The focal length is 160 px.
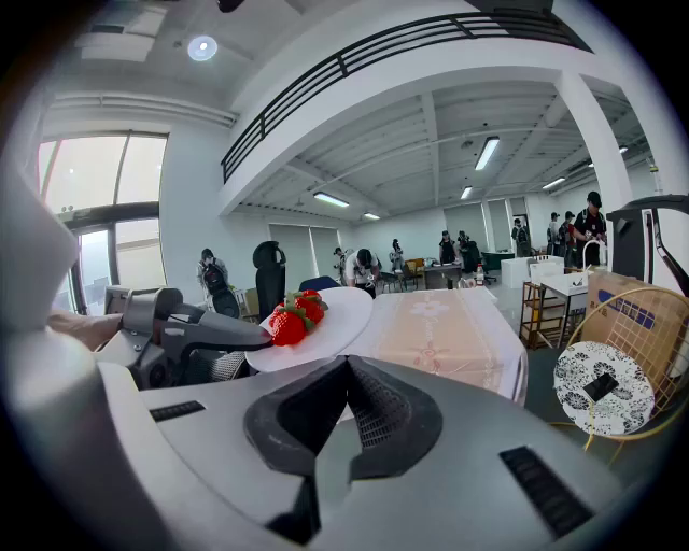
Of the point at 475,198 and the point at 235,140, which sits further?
the point at 475,198

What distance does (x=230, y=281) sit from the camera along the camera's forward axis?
295.9 centimetres

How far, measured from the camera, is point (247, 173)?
2025 millimetres

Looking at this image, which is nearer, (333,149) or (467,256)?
(333,149)

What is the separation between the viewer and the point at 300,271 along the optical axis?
184.18 inches

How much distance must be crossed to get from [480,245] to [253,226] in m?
6.913

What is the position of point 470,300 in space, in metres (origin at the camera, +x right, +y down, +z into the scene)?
(0.585, 0.119, 0.656)

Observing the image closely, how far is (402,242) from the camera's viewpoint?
5.518 metres

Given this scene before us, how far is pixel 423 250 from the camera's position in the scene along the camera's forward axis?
5241mm

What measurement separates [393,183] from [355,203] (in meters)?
1.275

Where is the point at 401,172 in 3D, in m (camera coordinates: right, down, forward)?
(1.190, -2.282, 3.154)

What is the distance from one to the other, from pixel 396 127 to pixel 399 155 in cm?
79.8

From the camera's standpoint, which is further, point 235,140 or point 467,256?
point 467,256

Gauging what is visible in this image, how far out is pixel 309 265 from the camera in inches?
196.29

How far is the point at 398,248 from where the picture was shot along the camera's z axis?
534.8 centimetres

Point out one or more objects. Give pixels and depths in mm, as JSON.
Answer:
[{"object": "plate", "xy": [335, 314], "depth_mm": 181}]

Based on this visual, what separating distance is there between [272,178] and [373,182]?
87.69 inches

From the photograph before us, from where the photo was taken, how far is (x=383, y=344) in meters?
0.496
